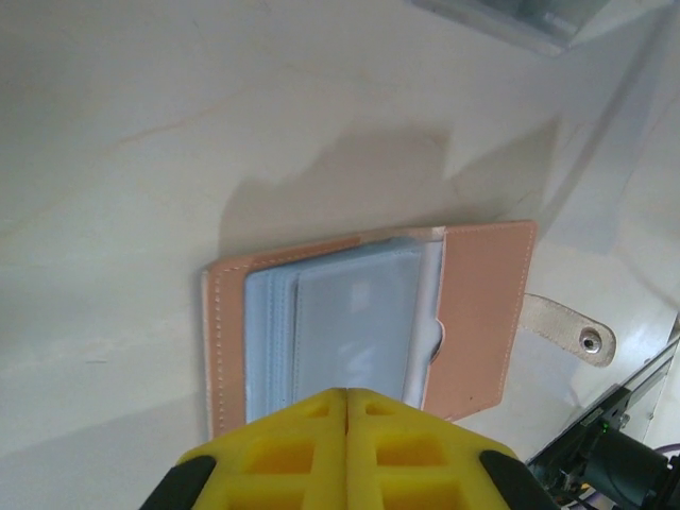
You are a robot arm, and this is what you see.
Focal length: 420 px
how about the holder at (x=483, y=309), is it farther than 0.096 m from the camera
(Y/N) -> Y
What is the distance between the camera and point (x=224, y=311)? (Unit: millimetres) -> roughly 123 mm
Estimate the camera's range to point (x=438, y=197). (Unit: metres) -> roughly 0.176 m
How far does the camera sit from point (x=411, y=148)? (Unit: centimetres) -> roughly 15.8 cm
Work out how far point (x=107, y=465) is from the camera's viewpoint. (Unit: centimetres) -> roughly 12.0 cm
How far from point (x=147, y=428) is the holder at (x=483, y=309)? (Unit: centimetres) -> roughly 15.3 cm
